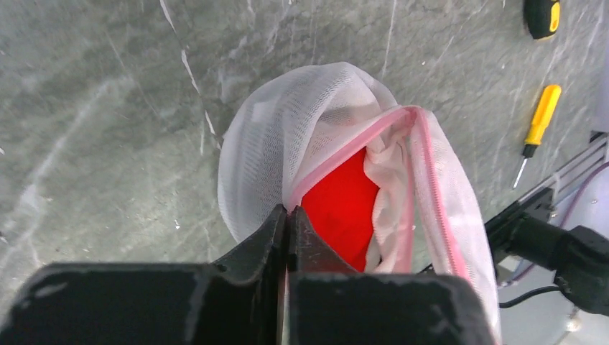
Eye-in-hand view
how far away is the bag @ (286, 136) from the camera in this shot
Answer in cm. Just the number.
15.0
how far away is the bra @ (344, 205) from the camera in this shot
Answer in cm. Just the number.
18.2
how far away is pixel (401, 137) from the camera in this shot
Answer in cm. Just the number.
17.1
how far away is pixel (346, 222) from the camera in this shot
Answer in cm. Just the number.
18.5
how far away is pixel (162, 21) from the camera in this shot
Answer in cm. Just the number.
18.7
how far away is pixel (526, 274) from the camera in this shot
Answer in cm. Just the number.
54.4
